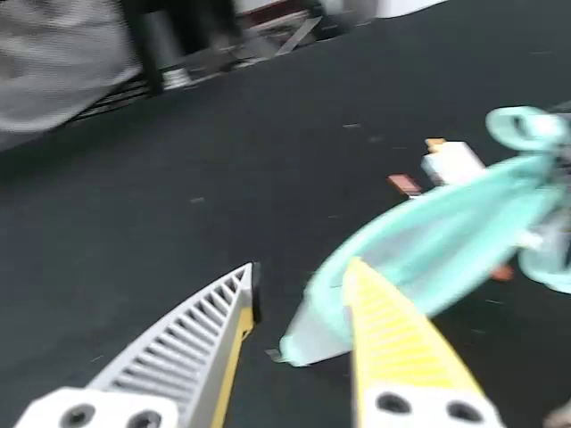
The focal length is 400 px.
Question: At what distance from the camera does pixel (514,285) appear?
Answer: 0.357 metres.

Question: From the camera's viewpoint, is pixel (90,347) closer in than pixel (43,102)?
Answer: Yes.

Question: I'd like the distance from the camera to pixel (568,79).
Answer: 0.478 metres.

